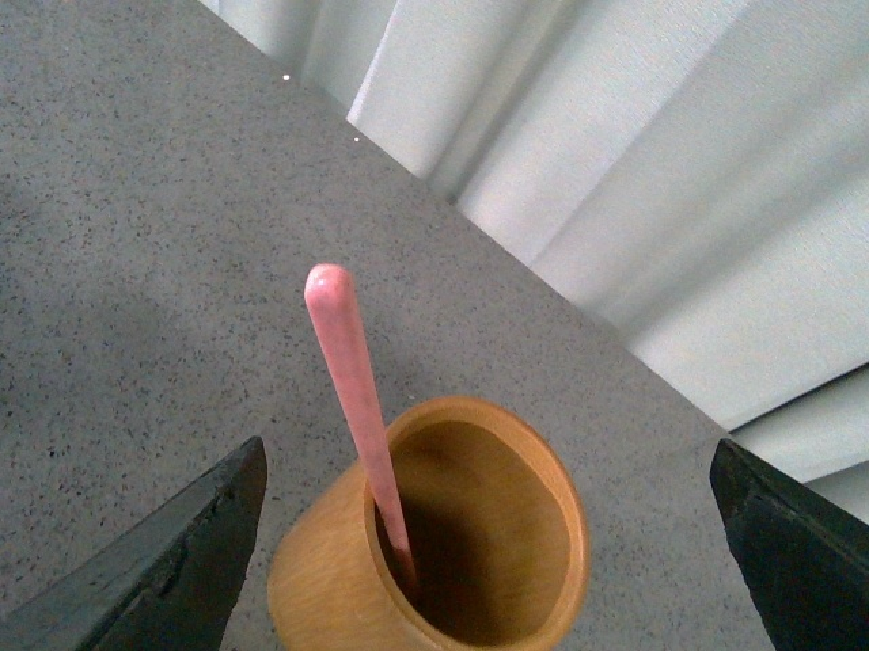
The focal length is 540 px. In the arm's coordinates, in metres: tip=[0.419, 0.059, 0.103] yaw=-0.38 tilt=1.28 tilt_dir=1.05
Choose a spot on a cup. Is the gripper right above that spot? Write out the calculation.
Cup: pixel (490, 501)
Where the gripper would land: (359, 563)
Gap right in the picture ≈ 0.060 m
Gap up in the picture ≈ 0.040 m
Picture right, in the arm's axes = (cos(yaw), sin(yaw)) = (cos(-0.38), sin(-0.38)) = (0.929, -0.371)
Picture up, in the arm's axes = (-sin(yaw), cos(yaw)) = (0.371, 0.929)
Move = gap right · picture right + gap up · picture up = 0.060 · (0.929, -0.371) + 0.040 · (0.371, 0.929) = (0.071, 0.015) m
Target = tip + move = (0.419, 0.059) + (0.071, 0.015) = (0.490, 0.074) m
Distance to move = √(0.071² + 0.015²) = 0.073 m
Lined up (within 0.02 m)? 0.073 ≥ 0.02, so no
